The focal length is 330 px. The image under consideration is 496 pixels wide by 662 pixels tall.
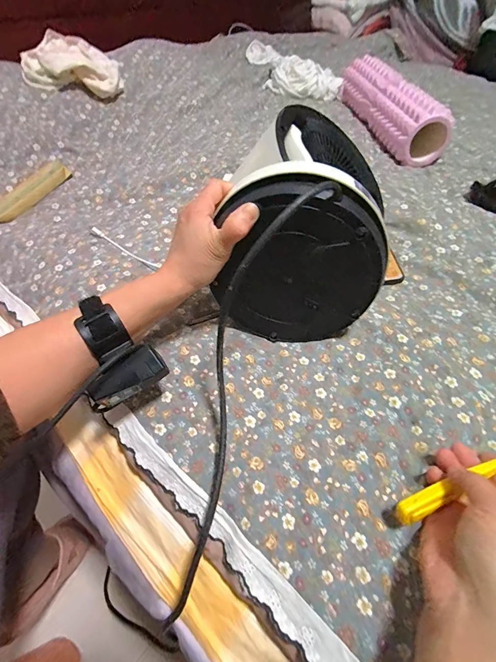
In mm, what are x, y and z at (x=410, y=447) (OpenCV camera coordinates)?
(153, 109, 310)

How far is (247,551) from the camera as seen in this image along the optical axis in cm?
27.9

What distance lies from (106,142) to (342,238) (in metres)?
0.681

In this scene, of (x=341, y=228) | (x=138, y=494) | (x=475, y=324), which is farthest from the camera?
(x=475, y=324)

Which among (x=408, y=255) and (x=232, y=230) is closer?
(x=232, y=230)

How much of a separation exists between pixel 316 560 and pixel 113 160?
797 millimetres

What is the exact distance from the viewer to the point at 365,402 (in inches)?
13.51

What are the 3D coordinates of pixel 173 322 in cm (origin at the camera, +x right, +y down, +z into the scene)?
(-9.5, -1.1, 42.1)

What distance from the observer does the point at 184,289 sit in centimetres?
33.1

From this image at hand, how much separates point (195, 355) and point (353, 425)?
188 millimetres

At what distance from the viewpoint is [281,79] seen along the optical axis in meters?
0.987

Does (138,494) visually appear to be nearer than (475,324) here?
Yes

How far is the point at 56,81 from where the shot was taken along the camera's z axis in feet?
2.369

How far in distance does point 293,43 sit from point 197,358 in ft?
5.218

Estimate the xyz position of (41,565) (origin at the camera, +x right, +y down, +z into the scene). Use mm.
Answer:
(-387, 439, 619)

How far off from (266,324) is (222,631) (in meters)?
0.296

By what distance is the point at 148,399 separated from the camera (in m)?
0.360

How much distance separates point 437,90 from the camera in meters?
1.124

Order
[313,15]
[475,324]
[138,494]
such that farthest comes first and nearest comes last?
[313,15], [475,324], [138,494]

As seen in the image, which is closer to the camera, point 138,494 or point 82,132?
point 138,494

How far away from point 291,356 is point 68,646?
680 mm

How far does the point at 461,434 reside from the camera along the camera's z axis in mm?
306

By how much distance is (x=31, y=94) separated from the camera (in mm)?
711
